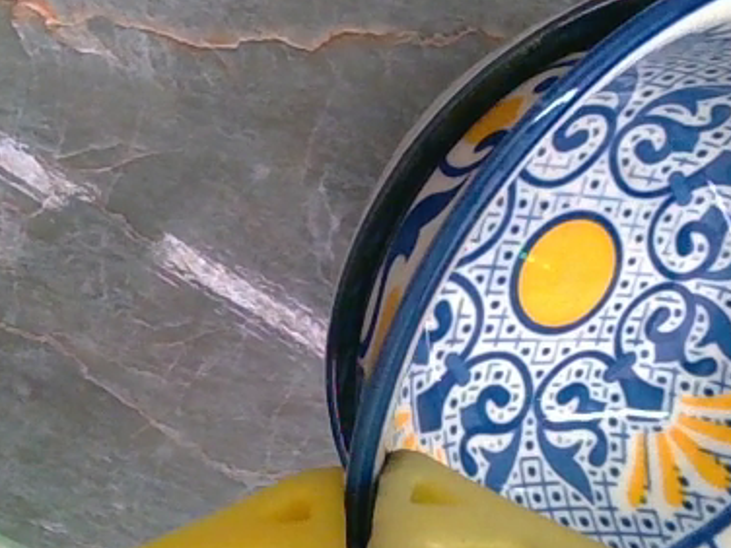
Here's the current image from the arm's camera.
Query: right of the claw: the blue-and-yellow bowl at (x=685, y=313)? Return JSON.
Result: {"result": true}
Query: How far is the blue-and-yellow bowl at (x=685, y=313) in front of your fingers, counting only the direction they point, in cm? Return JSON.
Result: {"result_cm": 6}
